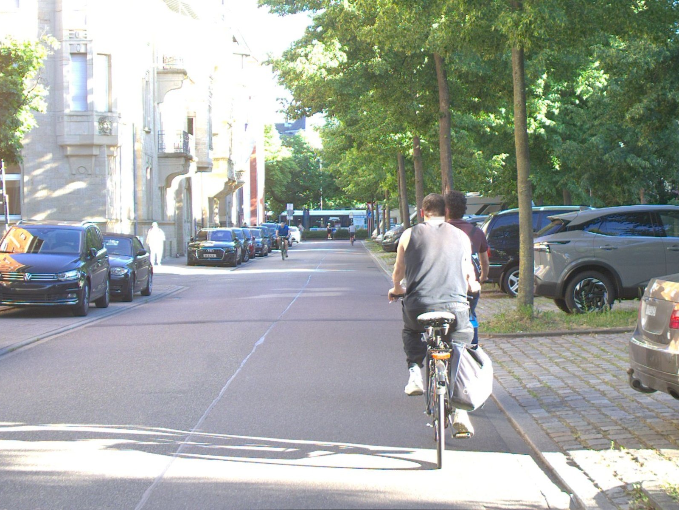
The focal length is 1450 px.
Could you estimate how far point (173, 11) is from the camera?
63065 mm

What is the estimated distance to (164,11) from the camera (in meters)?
60.3

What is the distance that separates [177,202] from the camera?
63410 millimetres

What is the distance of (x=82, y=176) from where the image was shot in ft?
164

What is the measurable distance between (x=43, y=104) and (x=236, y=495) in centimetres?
3433

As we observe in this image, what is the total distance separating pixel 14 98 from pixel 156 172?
1867cm

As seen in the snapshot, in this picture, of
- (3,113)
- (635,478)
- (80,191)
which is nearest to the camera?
(635,478)

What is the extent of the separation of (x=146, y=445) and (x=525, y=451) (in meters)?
2.62

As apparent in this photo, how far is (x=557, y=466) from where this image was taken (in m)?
9.22

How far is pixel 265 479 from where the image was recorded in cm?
865

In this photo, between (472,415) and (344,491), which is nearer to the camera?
(344,491)

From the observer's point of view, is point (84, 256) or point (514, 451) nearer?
point (514, 451)

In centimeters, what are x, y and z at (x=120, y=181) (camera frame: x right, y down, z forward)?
(-755, -251, 5018)

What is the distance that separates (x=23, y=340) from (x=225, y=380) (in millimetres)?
6266

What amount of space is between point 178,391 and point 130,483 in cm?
462

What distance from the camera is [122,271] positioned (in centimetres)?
2831

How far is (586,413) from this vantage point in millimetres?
11121

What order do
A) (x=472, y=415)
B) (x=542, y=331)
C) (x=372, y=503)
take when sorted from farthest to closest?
(x=542, y=331) → (x=472, y=415) → (x=372, y=503)

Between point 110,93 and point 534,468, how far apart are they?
139 ft

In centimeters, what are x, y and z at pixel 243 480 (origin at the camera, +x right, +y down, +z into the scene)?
(-57, 133, 868)

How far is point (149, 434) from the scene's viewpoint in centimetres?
1062

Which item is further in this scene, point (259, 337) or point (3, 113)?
point (3, 113)

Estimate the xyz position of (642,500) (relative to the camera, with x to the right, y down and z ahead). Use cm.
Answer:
(164, 132, 785)
